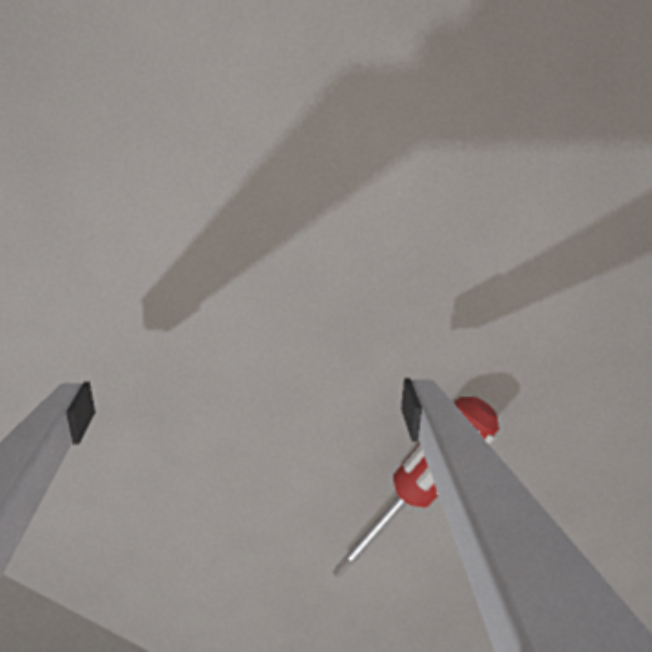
State whether the screwdriver seen at (x=419, y=479) appears left or right of the gripper.
right
State whether point (x=439, y=232) appears left or right of the gripper.
right
State whether point (x=296, y=571) appears left or right of the gripper.
right
the depth at the screwdriver seen at (x=419, y=479) in cm? Leave out the unit.
17.9
Forward distance along the gripper's axis, fingertips to point (x=296, y=571) in cm? Leave out the unit.
2.4
Measured only along the gripper's pointing direction, how far away from the fingertips is point (x=439, y=232) in cm? Leave out the unit.
2.4
